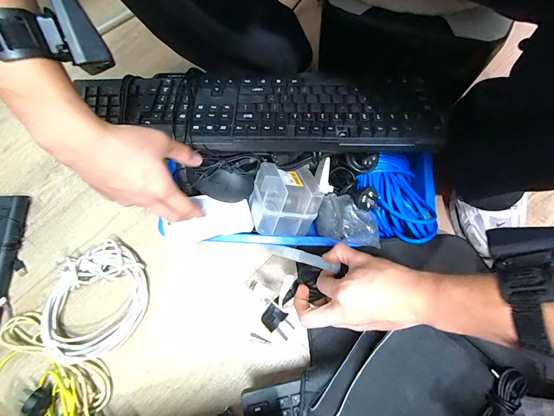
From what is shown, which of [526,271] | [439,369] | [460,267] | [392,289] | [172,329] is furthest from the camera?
[172,329]

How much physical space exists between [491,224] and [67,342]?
70.7 centimetres

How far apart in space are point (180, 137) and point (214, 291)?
0.272 meters

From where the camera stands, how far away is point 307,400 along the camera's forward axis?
0.399 metres

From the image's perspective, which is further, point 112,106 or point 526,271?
point 112,106

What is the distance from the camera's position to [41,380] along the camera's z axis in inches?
18.71

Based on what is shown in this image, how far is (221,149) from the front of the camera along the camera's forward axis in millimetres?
425

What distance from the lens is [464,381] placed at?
39.9 cm

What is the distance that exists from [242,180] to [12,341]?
467 millimetres

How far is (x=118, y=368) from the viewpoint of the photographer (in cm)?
48.5

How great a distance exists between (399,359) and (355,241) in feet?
0.535

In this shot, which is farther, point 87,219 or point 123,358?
point 87,219

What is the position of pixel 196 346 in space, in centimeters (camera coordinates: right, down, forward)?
(-13.6, 23.2, 50.0)

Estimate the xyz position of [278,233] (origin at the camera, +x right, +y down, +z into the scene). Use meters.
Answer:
(0.002, 0.040, 0.471)

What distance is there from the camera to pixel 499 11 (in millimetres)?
405

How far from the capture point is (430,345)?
391 mm

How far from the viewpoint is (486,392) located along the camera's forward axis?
0.404m

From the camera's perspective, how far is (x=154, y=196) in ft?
1.095

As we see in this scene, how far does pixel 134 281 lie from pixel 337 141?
0.408 m

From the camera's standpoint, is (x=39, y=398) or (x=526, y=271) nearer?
(x=526, y=271)

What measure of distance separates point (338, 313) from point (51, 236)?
553 millimetres

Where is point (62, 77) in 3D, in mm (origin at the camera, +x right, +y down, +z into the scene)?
(-189, -115, 263)

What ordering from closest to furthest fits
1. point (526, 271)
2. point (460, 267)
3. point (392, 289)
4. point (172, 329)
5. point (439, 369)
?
point (526, 271)
point (392, 289)
point (439, 369)
point (460, 267)
point (172, 329)
